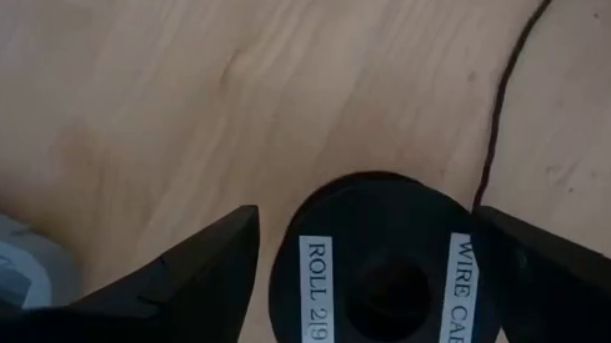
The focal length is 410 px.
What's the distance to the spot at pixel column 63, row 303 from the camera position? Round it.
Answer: 14 centimeters
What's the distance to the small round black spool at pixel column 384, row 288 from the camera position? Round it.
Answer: 13 centimeters
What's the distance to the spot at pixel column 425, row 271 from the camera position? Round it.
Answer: 12 centimeters
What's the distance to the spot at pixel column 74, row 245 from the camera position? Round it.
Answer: 15 centimeters
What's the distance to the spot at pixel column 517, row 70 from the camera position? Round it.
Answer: 14 centimeters
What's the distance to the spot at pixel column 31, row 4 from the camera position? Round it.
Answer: 15 centimeters
